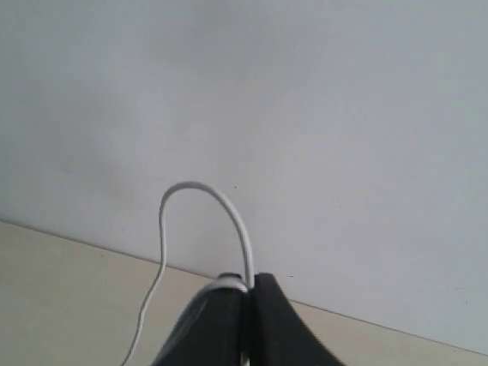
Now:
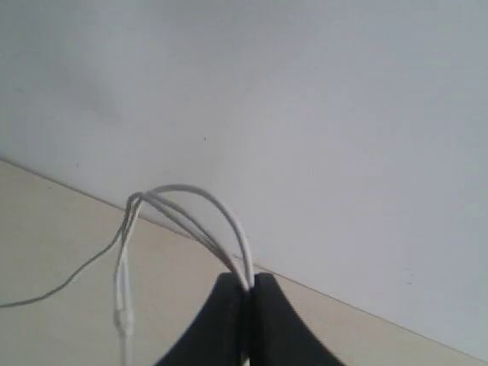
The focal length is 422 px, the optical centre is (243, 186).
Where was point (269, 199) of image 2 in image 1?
[307, 239]
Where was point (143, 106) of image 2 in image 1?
[176, 171]
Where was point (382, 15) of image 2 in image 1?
[382, 54]
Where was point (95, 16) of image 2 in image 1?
[124, 100]
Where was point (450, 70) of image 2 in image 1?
[459, 91]
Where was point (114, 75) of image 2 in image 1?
[146, 147]
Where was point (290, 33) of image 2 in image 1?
[299, 84]
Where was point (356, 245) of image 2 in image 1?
[403, 273]
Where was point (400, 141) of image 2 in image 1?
[426, 165]
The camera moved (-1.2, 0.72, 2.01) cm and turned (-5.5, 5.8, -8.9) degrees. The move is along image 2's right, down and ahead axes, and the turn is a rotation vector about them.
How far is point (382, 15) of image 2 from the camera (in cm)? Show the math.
In image 1: (382, 54)
Lens distortion: small
Without the rotation = (382, 54) rotated by (5.5, -5.8, 8.9) degrees = (362, 33)
Disparity in x = 362 - 382 = -20 px
Pixels from centre = 362 - 243 = 119 px
Depth = (focal length * move right - pixels from centre * move ahead) / disparity = (422 * (-1.2) - 119 * 2.01) / (-20) = (-506.4 - 239.19) / (-20) = -745.59 / (-20) = 37.3 cm
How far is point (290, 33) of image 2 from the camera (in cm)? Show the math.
In image 1: (299, 84)
Lens distortion: small
Without the rotation = (299, 84) rotated by (5.5, -5.8, 8.9) degrees = (276, 48)
Disparity in y = 48 - 33 = 15 px
Pixels from centre = 48 - 186 = -138 px
Depth = (focal length * move down - pixels from centre * move ahead) / disparity = (422 * 0.72 - (-138) * 2.01) / 15 = (303.84 - (-277.38)) / 15 = 581.22 / 15 = 38.7 cm
